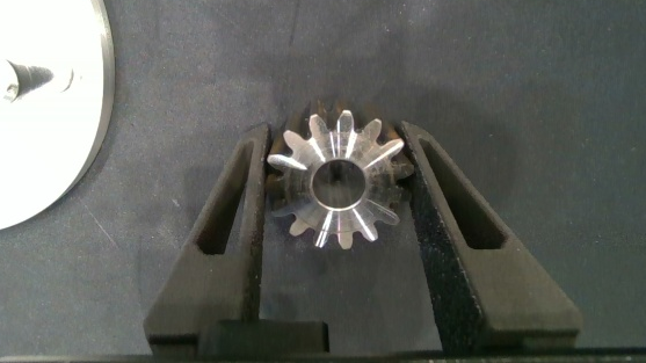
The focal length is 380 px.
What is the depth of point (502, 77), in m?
0.12
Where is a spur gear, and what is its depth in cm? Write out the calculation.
Location: (340, 171)
Edges: (336, 121), (347, 247)
Span in pixels = √((347 - 336)² + (247 - 121)²) = 126 px
True span ≈ 3.8 cm
Depth = focal length · true span / span in pixels = 380 · 3.8 / 126 = 11.5 cm
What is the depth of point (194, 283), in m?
0.07
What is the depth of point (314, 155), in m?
0.11
